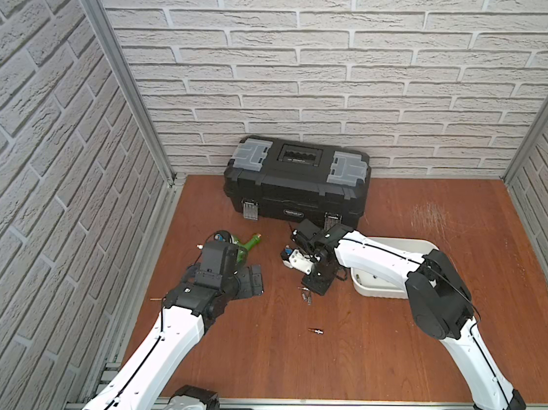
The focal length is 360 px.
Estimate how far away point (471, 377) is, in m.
0.637
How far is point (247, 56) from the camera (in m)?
0.933
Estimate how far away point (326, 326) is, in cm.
90.0
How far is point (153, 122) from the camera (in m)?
1.094
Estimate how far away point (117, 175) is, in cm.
95.4
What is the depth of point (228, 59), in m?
0.937
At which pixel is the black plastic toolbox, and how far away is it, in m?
(280, 179), 0.985 m
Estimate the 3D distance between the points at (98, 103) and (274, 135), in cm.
47.7
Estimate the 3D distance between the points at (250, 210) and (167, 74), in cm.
44.1
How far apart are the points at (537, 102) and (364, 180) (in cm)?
56.6
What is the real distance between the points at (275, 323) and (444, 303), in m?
0.463
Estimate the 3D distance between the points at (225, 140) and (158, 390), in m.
0.833
